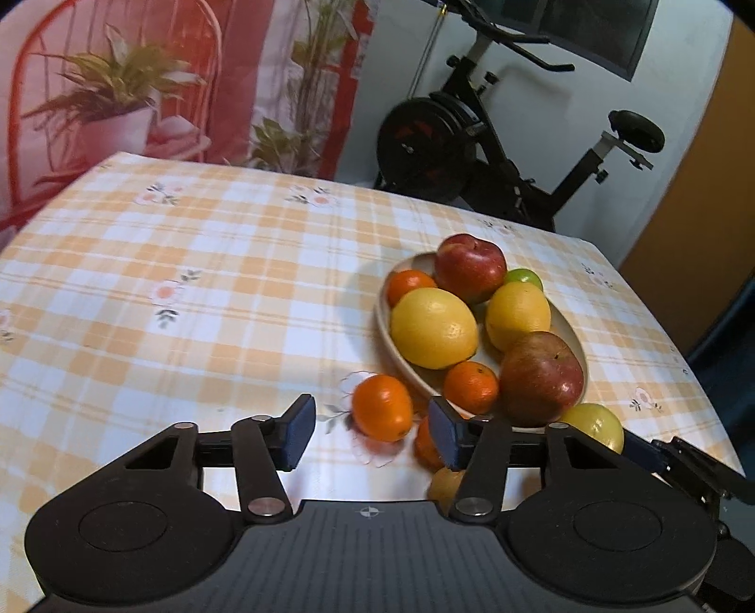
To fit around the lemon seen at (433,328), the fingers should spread 57 millimeters.
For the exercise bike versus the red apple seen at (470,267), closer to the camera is the red apple.
